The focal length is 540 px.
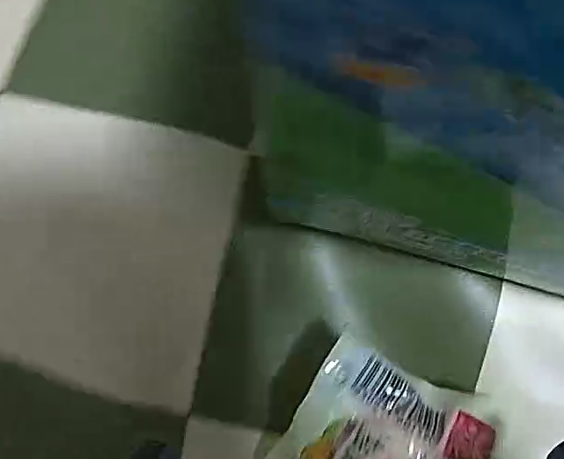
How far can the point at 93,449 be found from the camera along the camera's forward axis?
13.0 cm

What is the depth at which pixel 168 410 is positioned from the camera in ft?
0.432

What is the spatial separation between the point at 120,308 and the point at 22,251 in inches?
1.30

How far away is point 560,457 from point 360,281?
2.56 inches

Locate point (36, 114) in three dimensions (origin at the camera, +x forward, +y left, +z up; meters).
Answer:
(0.140, 0.070, 0.034)

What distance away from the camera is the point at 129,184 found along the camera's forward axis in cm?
13.8

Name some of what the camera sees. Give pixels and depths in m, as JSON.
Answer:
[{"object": "barcode", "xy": [398, 397], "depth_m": 0.127}]

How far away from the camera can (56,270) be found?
5.32 inches

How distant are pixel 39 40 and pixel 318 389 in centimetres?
12.8

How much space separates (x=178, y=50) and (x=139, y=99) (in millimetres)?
17

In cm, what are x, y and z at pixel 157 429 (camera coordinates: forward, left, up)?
(13.1, 3.3, -5.0)

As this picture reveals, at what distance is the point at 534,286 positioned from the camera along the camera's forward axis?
127 mm

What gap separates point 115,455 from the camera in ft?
0.427

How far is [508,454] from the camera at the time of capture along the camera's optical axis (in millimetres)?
128

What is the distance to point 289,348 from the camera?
134 millimetres
